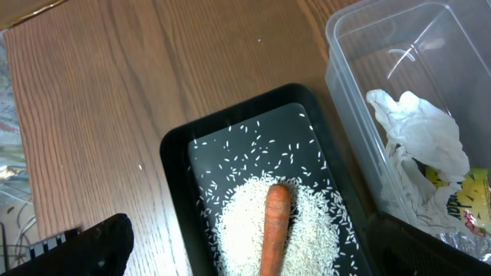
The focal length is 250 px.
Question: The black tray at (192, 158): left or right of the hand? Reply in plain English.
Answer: With respect to the fingers, the black tray at (192, 158) is located on the left.

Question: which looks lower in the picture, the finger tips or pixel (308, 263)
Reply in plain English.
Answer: In the picture, pixel (308, 263) appears lower than the finger tips.

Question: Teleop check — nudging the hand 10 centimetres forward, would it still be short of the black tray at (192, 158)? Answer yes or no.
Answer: Yes

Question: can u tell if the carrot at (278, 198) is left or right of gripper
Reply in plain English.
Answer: To grasp the carrot at (278, 198), the jaws have to slide right.

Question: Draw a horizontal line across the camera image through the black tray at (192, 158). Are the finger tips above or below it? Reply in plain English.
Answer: In the camera image, the finger tips are below the black tray at (192, 158).

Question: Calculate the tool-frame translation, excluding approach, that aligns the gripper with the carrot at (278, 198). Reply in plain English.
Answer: To line the gripper up with the carrot at (278, 198) in its own frame, it should move 3.4 centimetres right and 10.3 centimetres down.

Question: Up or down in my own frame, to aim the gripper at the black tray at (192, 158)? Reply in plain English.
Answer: To aim directly at the black tray at (192, 158), the end effector must shift, in its own frame, down.

